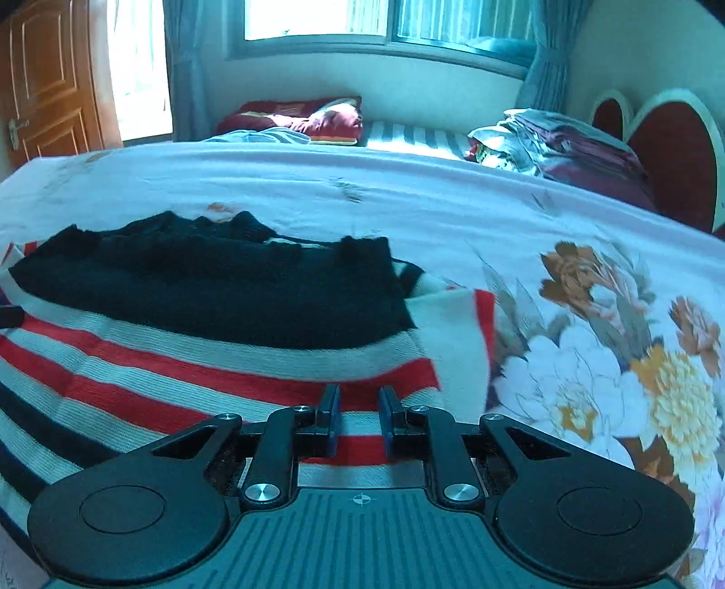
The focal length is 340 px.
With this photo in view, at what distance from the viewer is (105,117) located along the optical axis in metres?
1.639

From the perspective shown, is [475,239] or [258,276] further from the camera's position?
[475,239]

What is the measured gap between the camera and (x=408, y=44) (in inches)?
51.36

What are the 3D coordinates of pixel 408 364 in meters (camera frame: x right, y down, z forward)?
(0.023, 0.026, 0.169)

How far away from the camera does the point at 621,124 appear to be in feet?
3.423

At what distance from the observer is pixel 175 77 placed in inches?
51.10

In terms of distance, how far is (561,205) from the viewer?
35.6 cm

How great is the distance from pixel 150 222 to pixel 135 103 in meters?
4.040

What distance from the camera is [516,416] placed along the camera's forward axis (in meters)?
0.173

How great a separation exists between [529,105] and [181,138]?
1891 mm

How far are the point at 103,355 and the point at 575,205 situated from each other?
50.4cm

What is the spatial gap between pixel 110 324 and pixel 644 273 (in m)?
0.493

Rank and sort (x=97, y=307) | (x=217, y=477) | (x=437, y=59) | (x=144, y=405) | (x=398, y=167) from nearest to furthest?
(x=217, y=477) < (x=144, y=405) < (x=97, y=307) < (x=398, y=167) < (x=437, y=59)

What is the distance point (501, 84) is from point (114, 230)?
1826 mm

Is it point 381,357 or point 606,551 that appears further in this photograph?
point 381,357

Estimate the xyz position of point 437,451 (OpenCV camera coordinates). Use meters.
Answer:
(0.017, 0.031, 0.071)

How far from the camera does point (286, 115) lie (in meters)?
1.344

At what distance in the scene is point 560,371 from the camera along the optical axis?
7.67 inches

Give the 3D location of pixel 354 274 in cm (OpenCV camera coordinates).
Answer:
(-0.5, -2.6, 22.3)

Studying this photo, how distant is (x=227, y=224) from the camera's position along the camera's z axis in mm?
269

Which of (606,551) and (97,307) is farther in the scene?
(97,307)

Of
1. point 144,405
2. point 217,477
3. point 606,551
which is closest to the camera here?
point 606,551

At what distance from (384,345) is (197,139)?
1960 mm
